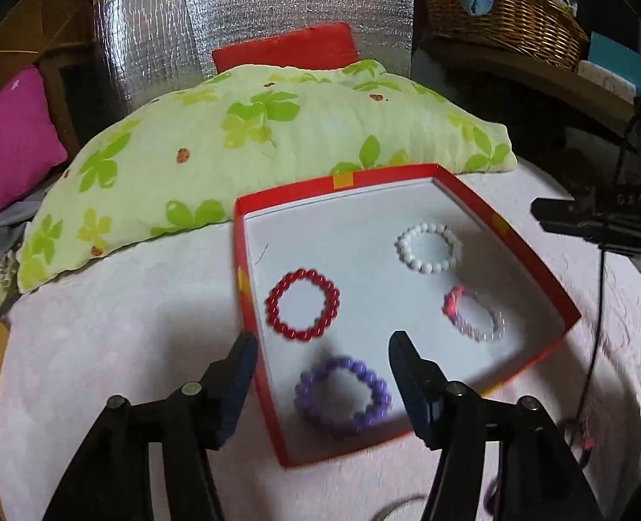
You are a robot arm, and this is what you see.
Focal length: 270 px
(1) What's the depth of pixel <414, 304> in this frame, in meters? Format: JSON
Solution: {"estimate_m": 0.206}
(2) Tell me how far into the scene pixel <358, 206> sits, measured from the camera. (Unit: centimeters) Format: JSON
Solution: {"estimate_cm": 30.0}
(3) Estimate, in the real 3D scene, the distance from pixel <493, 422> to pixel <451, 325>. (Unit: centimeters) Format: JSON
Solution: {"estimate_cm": 13.9}
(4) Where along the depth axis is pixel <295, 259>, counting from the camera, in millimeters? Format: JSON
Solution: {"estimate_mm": 248}
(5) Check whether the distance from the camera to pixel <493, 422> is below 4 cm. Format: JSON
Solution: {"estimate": false}
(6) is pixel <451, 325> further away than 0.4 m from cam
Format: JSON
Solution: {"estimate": false}
